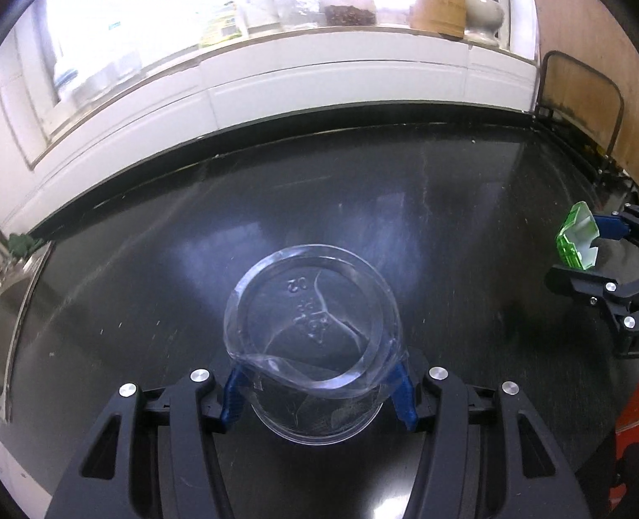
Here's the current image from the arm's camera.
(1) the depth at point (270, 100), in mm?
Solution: roughly 328 millimeters
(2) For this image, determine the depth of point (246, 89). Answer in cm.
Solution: roughly 31 centimeters
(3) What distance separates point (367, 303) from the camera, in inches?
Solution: roughly 3 inches
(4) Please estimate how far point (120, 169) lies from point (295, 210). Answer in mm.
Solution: roughly 360 millimeters
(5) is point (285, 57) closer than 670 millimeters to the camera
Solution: yep
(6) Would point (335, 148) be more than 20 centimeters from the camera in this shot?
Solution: yep
